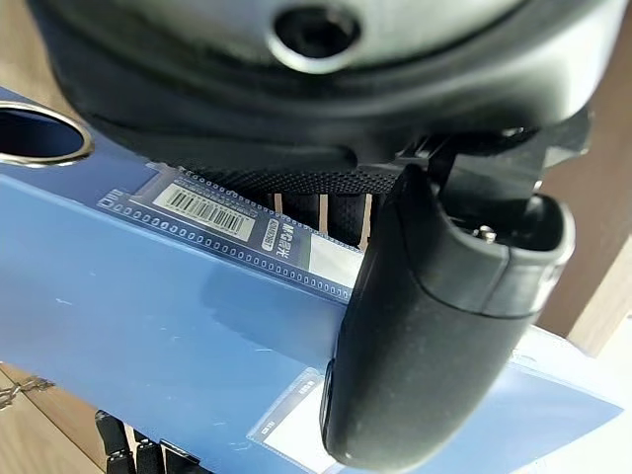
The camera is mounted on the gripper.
<question>Estimate the extra distance from the camera to pixel column 90, row 384 compared with pixel column 257, row 282. Measure in cm.</question>
<answer>about 4.8cm</answer>
<question>Give me the depth of pixel column 91, row 158. Measure in cm.</question>
<answer>about 9.8cm</answer>
<question>How far away from the viewer does pixel column 222, row 431 sit in cm?</question>
<answer>about 15.0cm</answer>
<question>What's the depth of pixel column 213, row 304 in this frame in cm?</question>
<answer>about 9.8cm</answer>
<question>What distance separates pixel column 165, row 400 from the camera in cm?</question>
<answer>about 14.0cm</answer>
